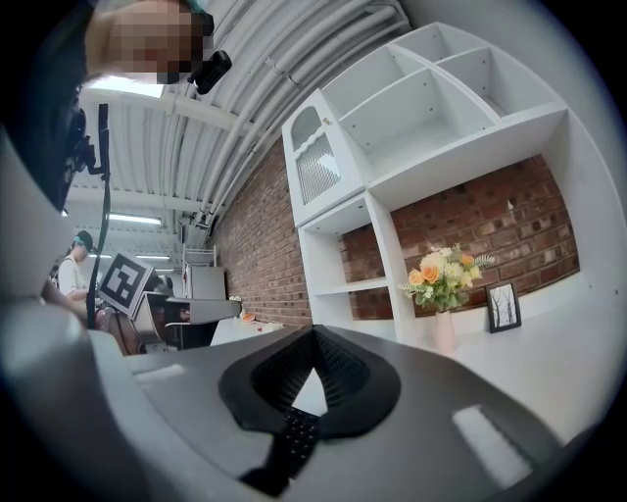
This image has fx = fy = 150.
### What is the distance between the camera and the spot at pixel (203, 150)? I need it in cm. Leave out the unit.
142.4

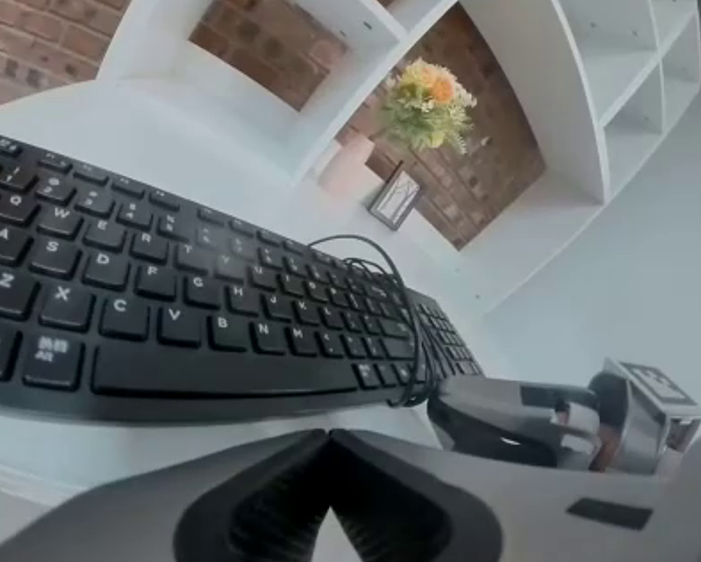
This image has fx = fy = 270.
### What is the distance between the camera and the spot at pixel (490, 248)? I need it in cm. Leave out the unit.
82.6

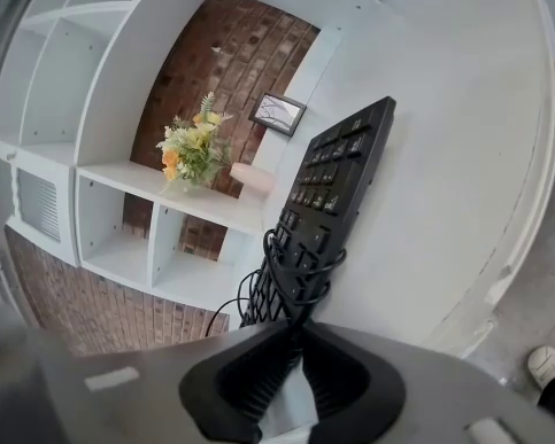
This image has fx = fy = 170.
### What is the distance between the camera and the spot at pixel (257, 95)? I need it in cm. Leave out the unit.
54.4

